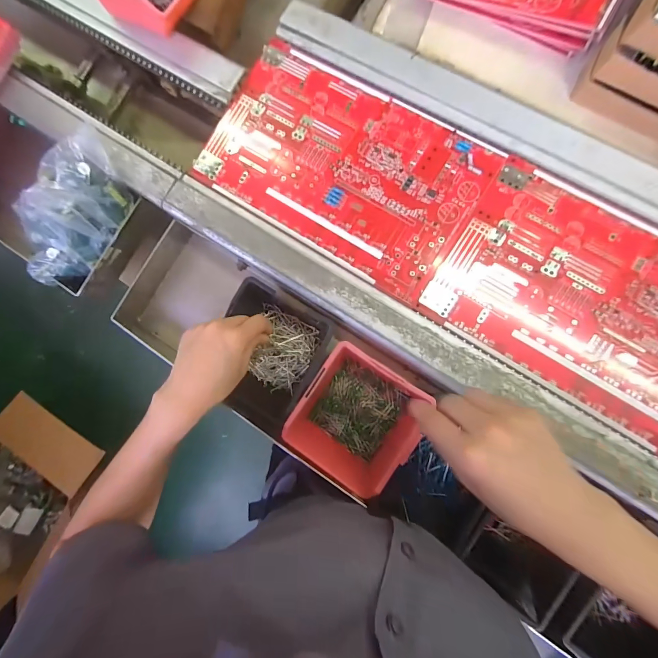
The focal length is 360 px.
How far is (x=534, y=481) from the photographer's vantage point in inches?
9.80

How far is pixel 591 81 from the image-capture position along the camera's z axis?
361 mm

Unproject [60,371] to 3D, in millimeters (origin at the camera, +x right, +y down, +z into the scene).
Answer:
(-964, 150, 1246)

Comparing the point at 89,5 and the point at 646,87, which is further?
the point at 89,5

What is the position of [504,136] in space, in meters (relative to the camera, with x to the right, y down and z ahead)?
(0.189, -0.210, 0.393)

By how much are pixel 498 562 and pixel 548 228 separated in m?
0.376

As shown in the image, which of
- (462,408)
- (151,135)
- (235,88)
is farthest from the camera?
(151,135)

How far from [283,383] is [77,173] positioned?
34.9 cm

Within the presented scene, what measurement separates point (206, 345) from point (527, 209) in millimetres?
363

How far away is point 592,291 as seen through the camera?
1.258ft

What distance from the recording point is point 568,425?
1.209 ft

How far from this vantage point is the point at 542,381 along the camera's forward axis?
384 mm

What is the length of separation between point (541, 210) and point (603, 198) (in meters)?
0.060

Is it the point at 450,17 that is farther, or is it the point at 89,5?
the point at 89,5

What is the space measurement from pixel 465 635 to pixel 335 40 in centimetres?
56.7

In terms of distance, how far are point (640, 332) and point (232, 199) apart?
459mm

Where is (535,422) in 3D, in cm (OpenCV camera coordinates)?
(14.2, 6.4, 25.9)

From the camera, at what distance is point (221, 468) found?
1.162 meters

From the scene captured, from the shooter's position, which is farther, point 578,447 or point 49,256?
point 49,256

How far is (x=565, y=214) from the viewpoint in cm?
39.0

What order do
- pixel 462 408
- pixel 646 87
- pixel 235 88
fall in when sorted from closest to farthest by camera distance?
pixel 462 408 < pixel 646 87 < pixel 235 88

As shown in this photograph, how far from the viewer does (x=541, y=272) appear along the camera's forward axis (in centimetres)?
38.9

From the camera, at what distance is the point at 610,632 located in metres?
0.380
